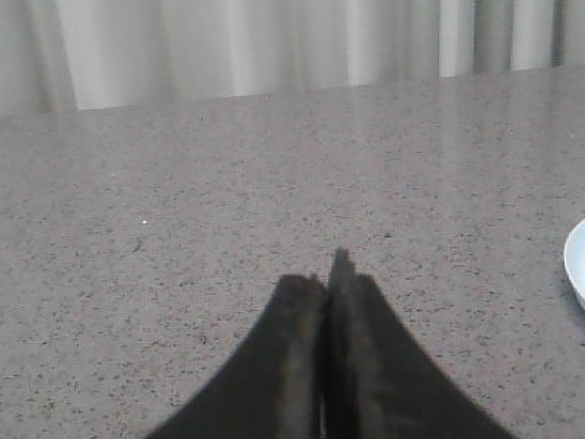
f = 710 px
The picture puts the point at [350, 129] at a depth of 69.7 cm.
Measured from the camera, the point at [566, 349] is 39.4 cm away.
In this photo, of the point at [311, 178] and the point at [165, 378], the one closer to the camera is the point at [165, 378].
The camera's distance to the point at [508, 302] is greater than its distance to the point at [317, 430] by 35.3 cm.
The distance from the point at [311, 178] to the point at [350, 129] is 11.3 cm.
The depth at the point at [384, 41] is 80.0 cm.
